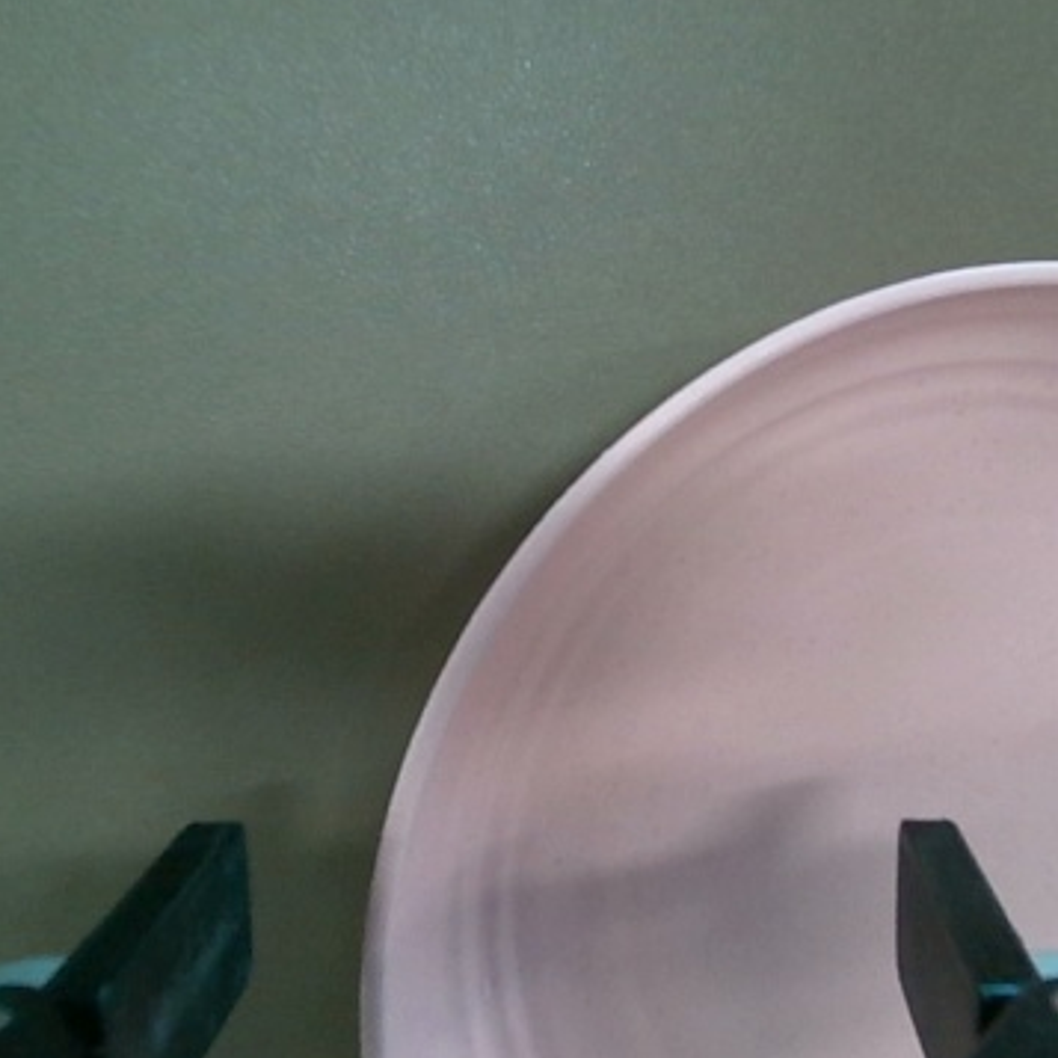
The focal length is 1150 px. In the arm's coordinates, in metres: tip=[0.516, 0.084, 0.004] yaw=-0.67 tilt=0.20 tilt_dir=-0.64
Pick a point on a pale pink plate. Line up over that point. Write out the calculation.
Pale pink plate: pixel (1020, 697)
Where the gripper would land: (565, 820)
Error right in the image: about 0.078 m
Error up in the image: about 0.012 m
Image right, in the arm's axes = (cos(yaw), sin(yaw)) = (cos(-0.67), sin(-0.67)) = (0.784, -0.621)
Image up, in the arm's axes = (-sin(yaw), cos(yaw)) = (0.621, 0.784)
Move = error right * image right + error up * image up = 0.078 * (0.784, -0.621) + 0.012 * (0.621, 0.784) = (0.069, -0.039) m
New position = tip + move = (0.516, 0.084) + (0.069, -0.039) = (0.585, 0.045) m
Length of the move = sqrt(0.069^2 + (-0.039)^2) = 0.079 m
Lined up to begin with (within 0.02 m)? 0.079 >= 0.02, so no
